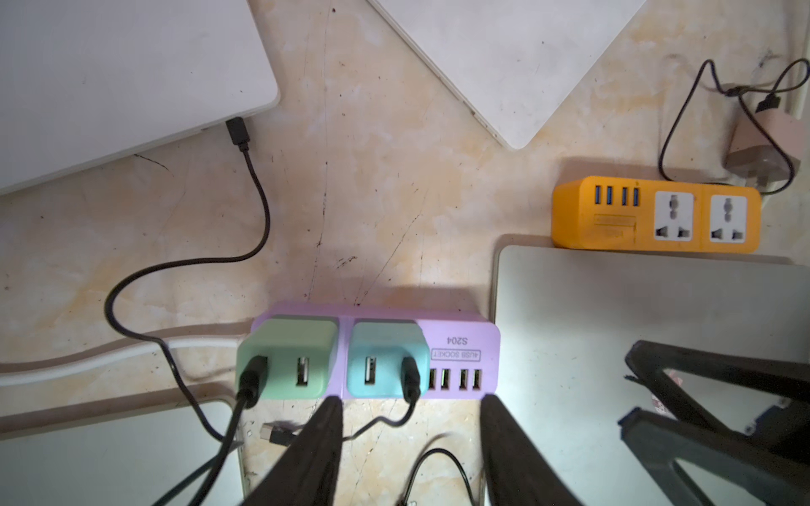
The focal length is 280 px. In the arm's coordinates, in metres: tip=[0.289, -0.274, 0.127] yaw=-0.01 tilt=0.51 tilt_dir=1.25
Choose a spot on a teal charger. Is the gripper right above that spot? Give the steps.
Teal charger: at (386, 341)
Spot straight below the gripper: (394, 365)
Error right in the picture ≈ -0.003 m
Error up in the picture ≈ 0.009 m
Picture right, in the arm's axes = (cos(yaw), sin(yaw)) = (cos(-0.01), sin(-0.01)) = (1.000, -0.010)
Picture up, in the arm's axes = (-sin(yaw), cos(yaw)) = (0.010, 1.000)
Move = error right · picture right + error up · picture up = -0.003 · (1.000, -0.010) + 0.009 · (0.010, 1.000) = (-0.003, 0.009) m
Goal = tip + move = (0.289, -0.274) + (-0.003, 0.009) = (0.286, -0.265) m
Distance to move = √((-0.003)² + 0.009²) = 0.009 m
Lined up (within 0.02 m)? 0.009 < 0.02, so yes
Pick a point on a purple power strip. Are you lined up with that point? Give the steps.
Purple power strip: at (462, 336)
Spot straight below the gripper: (394, 365)
Error right in the picture ≈ 0.050 m
Error up in the picture ≈ -0.002 m
Picture right, in the arm's axes = (cos(yaw), sin(yaw)) = (cos(-0.01), sin(-0.01)) = (1.000, -0.010)
Picture up, in the arm's axes = (-sin(yaw), cos(yaw)) = (0.010, 1.000)
Move = error right · picture right + error up · picture up = 0.050 · (1.000, -0.010) + (-0.002) · (0.010, 1.000) = (0.050, -0.003) m
Goal = tip + move = (0.289, -0.274) + (0.050, -0.003) = (0.339, -0.277) m
Distance to move = √(0.050² + (-0.003)²) = 0.050 m
Lined up (within 0.02 m)? 0.050 ≥ 0.02, so no
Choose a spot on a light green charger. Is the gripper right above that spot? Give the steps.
Light green charger: at (296, 341)
Spot straight below the gripper: (394, 365)
Error right in the picture ≈ -0.045 m
Error up in the picture ≈ 0.012 m
Picture right, in the arm's axes = (cos(yaw), sin(yaw)) = (cos(-0.01), sin(-0.01)) = (1.000, -0.010)
Picture up, in the arm's axes = (-sin(yaw), cos(yaw)) = (0.010, 1.000)
Move = error right · picture right + error up · picture up = -0.045 · (1.000, -0.010) + 0.012 · (0.010, 1.000) = (-0.045, 0.012) m
Goal = tip + move = (0.289, -0.274) + (-0.045, 0.012) = (0.244, -0.262) m
Distance to move = √((-0.045)² + 0.012²) = 0.047 m
Lined up (within 0.02 m)? 0.047 ≥ 0.02, so no
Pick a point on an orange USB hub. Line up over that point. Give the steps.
Orange USB hub: at (608, 213)
Spot straight below the gripper: (394, 365)
Error right in the picture ≈ 0.159 m
Error up in the picture ≈ 0.075 m
Picture right, in the arm's axes = (cos(yaw), sin(yaw)) = (cos(-0.01), sin(-0.01)) = (1.000, -0.010)
Picture up, in the arm's axes = (-sin(yaw), cos(yaw)) = (0.010, 1.000)
Move = error right · picture right + error up · picture up = 0.159 · (1.000, -0.010) + 0.075 · (0.010, 1.000) = (0.160, 0.073) m
Goal = tip + move = (0.289, -0.274) + (0.160, 0.073) = (0.449, -0.201) m
Distance to move = √(0.160² + 0.073²) = 0.176 m
Lined up before the move (within 0.02 m)? 0.176 ≥ 0.02, so no
